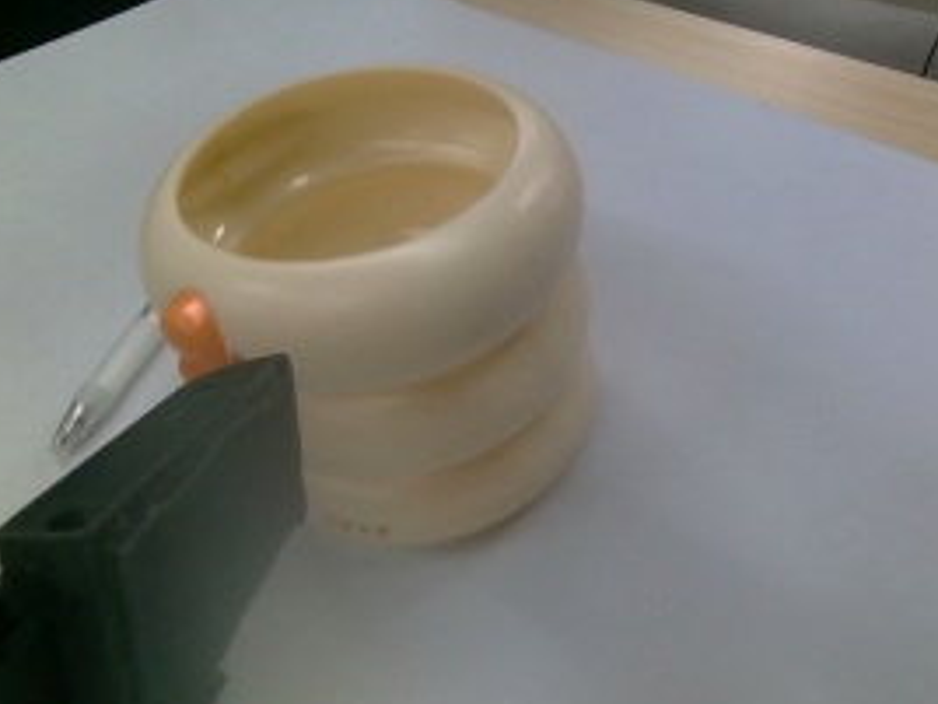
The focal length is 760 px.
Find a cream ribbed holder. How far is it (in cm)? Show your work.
Pixel: (358, 225)
Edge pixels: (350, 70), (383, 541)
Apparent span = √((383 − 350)² + (541 − 70)²) = 472 px
Actual span ≈ 12.2 cm
Distance from the camera = focal length × actual span / apparent span = 760 × 12.2 / 472 = 19.6 cm
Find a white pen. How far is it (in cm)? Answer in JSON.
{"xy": [138, 344], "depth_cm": 27.5}
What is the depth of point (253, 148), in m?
0.19
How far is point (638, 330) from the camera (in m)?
0.26
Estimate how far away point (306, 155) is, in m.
0.20
